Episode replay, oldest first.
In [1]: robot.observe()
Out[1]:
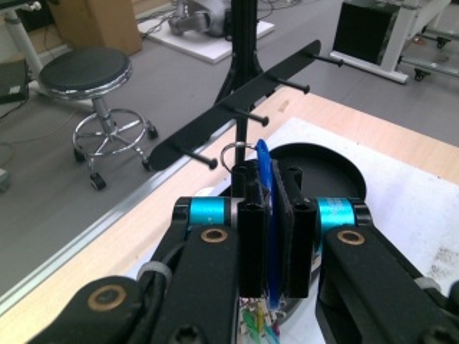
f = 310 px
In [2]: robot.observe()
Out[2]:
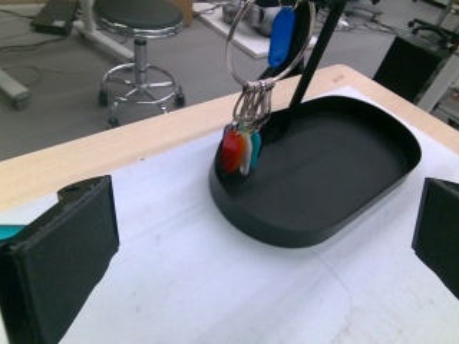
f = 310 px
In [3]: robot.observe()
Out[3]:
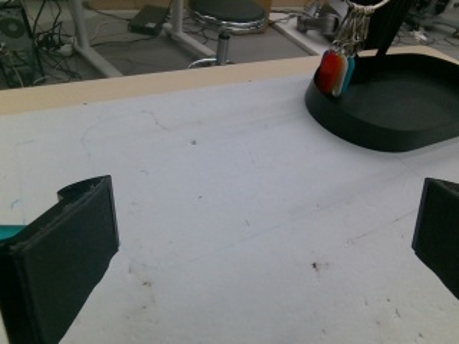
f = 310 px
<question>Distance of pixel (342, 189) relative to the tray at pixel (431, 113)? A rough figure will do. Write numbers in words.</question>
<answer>twenty-three centimetres</answer>
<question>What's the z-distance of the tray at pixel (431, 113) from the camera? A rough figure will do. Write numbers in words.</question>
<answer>forty centimetres</answer>
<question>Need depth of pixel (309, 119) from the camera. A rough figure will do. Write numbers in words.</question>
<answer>thirty-six centimetres</answer>
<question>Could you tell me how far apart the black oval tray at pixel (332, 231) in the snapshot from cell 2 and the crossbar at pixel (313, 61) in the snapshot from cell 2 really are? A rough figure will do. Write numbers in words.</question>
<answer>eighteen centimetres</answer>
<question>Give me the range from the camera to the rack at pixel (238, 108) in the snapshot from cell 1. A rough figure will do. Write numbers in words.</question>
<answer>twenty-eight centimetres</answer>
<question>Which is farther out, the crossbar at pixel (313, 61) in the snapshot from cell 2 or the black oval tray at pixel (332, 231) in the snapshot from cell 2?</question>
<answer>the crossbar</answer>
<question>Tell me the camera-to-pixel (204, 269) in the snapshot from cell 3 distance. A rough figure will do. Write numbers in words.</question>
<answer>twenty-one centimetres</answer>
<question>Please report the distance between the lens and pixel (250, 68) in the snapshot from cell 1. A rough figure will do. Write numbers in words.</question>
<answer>one hundred forty centimetres</answer>
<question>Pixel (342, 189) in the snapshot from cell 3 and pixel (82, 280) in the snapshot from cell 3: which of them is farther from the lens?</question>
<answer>pixel (342, 189) in the snapshot from cell 3</answer>
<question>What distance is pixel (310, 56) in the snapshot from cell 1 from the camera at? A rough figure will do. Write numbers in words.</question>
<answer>thirty-five centimetres</answer>
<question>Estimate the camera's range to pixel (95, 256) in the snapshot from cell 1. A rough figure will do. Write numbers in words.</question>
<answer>forty-one centimetres</answer>
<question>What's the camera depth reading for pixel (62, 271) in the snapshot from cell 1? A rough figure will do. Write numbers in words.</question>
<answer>thirty-nine centimetres</answer>
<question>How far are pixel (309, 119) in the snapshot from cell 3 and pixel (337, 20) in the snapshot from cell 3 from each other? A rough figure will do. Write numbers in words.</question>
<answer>two hundred twelve centimetres</answer>
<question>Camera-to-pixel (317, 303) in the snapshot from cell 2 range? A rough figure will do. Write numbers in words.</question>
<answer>twenty-five centimetres</answer>
